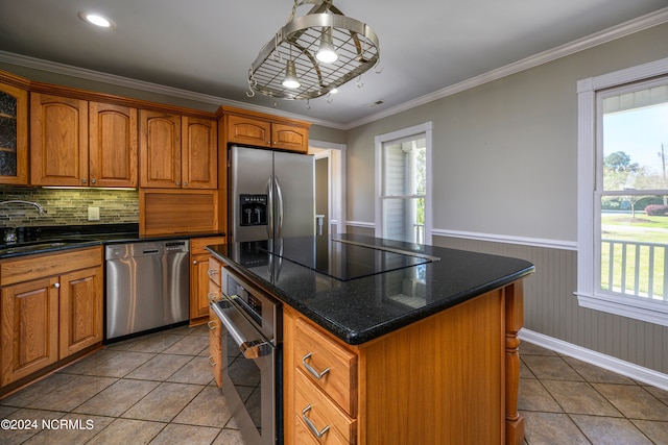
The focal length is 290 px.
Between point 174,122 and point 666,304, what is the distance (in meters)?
4.31

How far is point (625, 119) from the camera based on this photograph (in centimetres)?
216

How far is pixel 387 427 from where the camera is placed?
0.78m

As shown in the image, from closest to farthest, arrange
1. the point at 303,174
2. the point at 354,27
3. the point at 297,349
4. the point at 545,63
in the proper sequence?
the point at 297,349, the point at 354,27, the point at 545,63, the point at 303,174

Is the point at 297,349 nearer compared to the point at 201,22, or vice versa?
the point at 297,349

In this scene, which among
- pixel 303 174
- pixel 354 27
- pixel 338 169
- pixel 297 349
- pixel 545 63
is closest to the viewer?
pixel 297 349

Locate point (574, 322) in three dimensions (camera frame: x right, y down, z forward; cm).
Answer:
(195, 81, 235)

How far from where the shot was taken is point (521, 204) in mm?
2652

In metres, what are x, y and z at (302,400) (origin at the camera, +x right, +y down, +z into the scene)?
(-0.10, 0.56, 0.92)

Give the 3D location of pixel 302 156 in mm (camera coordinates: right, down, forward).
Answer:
(-381, -788, 3475)

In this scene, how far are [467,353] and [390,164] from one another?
3.29 metres

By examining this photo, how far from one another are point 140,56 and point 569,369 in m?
4.24

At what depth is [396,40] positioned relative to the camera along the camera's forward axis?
227cm

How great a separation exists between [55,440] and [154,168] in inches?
86.4

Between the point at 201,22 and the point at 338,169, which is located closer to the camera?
the point at 201,22

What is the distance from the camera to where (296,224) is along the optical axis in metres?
3.45

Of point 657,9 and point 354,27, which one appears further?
point 657,9

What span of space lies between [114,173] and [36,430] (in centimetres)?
198

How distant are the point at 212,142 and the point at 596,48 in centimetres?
351

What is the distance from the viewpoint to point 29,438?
59.7 inches

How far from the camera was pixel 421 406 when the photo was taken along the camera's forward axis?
0.86 meters

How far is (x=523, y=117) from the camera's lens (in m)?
2.62

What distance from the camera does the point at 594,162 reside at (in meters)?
2.24
